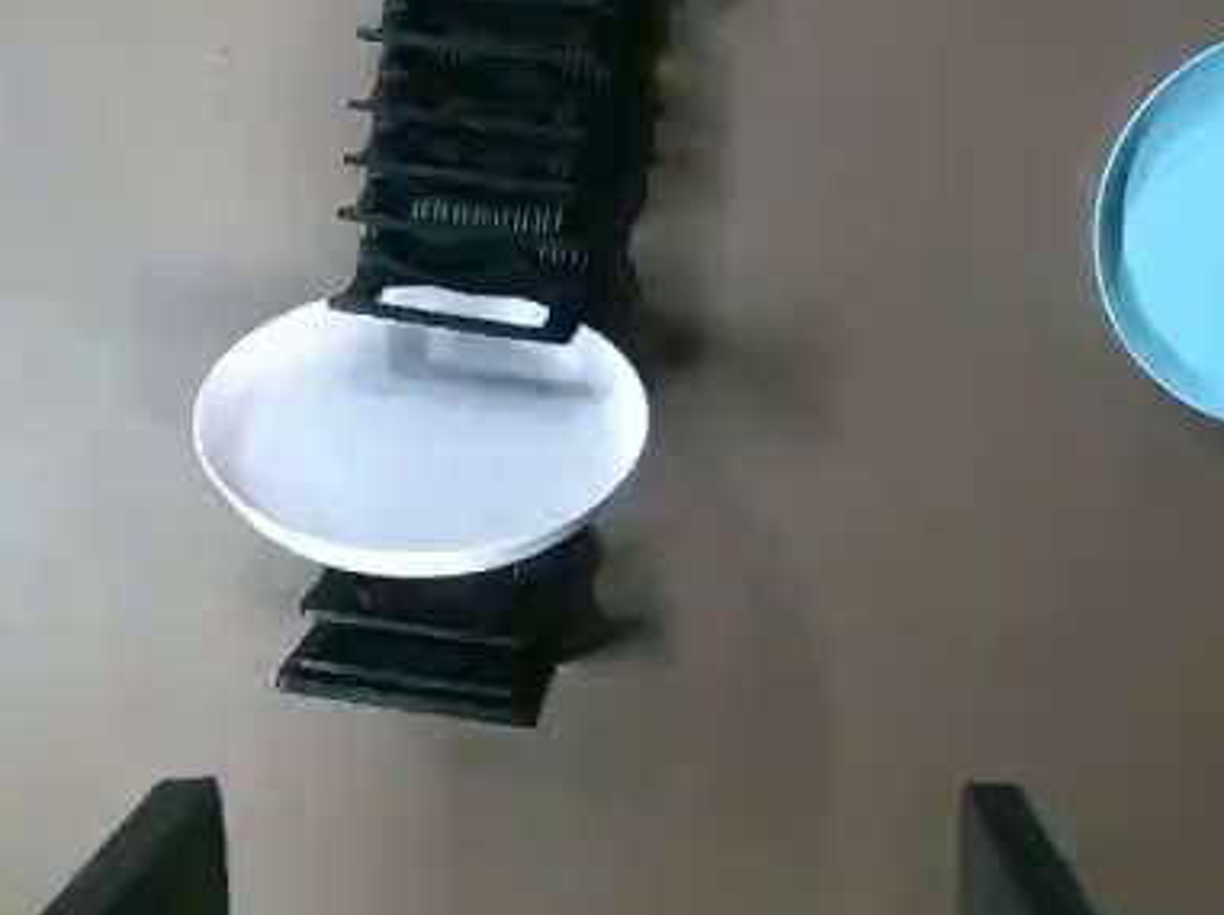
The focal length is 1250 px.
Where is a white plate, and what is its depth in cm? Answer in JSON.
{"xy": [383, 447], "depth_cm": 52.4}
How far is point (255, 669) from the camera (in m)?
0.634
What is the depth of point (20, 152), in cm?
60.3
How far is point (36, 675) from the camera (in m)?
0.640
